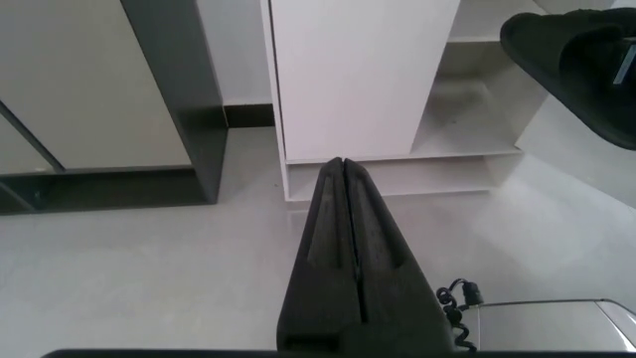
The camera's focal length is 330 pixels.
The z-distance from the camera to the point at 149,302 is 60.8 cm.
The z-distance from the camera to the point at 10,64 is 44.6 cm.
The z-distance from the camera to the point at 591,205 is 76.1 cm.
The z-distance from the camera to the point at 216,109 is 77.4 cm.
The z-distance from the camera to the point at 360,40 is 45.7 cm.
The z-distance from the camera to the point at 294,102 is 53.2 cm.
